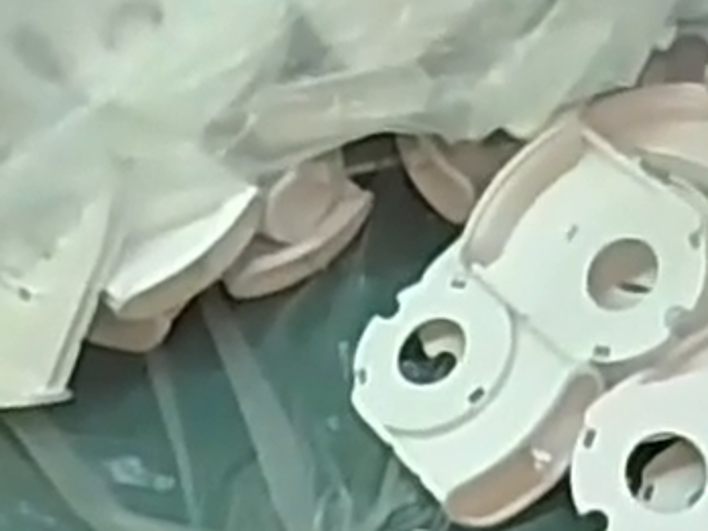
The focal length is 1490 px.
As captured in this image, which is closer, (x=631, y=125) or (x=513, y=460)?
(x=513, y=460)

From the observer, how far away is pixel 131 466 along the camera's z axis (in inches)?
18.49

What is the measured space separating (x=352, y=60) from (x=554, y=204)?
8.3 cm

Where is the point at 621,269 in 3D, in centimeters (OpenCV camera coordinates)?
(8.2, 0.1, 45.3)

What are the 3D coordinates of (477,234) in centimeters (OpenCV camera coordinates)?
(3.9, -1.0, 46.9)

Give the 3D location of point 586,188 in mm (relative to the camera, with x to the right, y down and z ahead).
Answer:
(72, -24, 459)

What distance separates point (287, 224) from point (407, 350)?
6.1 centimetres

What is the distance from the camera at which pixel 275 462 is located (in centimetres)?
45.6

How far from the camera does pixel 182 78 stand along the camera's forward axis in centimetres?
46.9

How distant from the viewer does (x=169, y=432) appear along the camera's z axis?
1.569ft

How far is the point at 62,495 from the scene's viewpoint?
0.452 m

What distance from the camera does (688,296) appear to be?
0.425 meters

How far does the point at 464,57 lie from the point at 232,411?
0.442 ft

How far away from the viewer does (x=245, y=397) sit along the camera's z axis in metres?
0.477

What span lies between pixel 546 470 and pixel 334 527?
0.063 m

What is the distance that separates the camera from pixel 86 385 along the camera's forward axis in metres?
0.496

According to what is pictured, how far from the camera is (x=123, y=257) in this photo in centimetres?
47.7

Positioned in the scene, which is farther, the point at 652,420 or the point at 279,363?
the point at 279,363

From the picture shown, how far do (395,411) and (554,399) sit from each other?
0.056m

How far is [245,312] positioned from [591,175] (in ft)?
0.420
